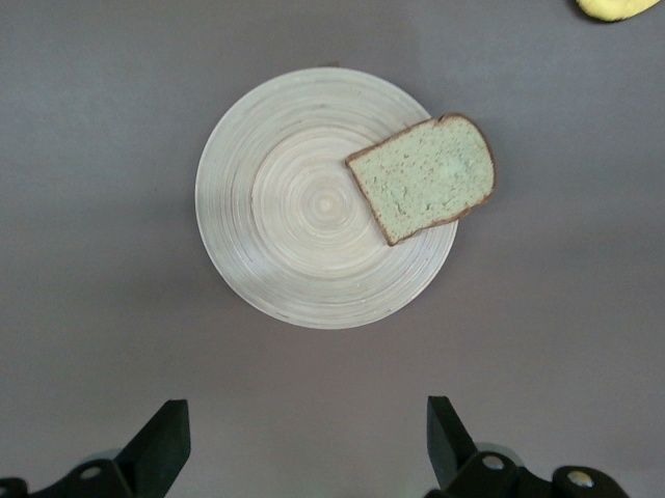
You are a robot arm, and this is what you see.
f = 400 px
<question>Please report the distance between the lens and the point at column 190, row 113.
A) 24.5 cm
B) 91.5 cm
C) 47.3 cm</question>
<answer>C</answer>
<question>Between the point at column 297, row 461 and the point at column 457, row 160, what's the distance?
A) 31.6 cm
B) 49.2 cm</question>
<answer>B</answer>
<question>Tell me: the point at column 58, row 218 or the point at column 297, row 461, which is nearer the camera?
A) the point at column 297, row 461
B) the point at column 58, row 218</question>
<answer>B</answer>
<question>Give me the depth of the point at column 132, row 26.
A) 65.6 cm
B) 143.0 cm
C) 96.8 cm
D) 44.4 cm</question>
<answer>D</answer>
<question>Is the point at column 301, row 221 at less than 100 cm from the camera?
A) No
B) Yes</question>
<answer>B</answer>
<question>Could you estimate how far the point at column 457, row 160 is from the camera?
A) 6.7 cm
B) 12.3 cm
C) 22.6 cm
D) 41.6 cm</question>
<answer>D</answer>
